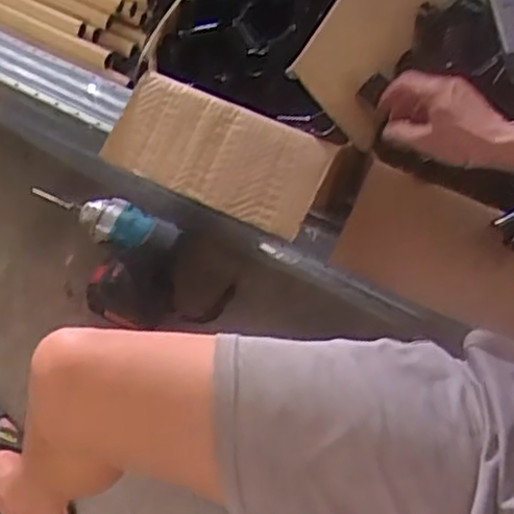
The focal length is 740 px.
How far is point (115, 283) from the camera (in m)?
0.970
